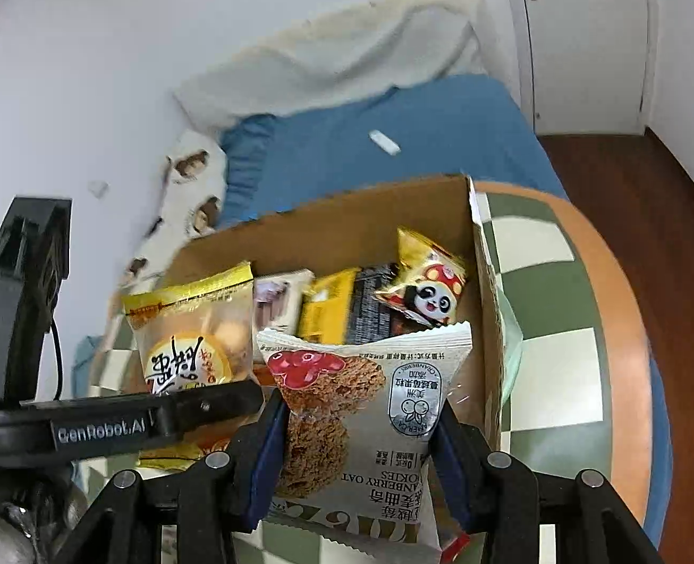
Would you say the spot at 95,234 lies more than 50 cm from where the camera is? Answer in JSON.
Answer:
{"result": true}
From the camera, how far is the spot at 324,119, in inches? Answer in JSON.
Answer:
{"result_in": 51.6}
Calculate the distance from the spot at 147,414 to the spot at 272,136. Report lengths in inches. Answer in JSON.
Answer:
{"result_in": 58.4}
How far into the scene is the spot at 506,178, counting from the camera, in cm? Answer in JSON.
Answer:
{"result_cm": 82.0}
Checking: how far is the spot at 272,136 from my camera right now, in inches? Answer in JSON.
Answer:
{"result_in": 54.2}
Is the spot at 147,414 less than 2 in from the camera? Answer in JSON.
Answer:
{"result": false}
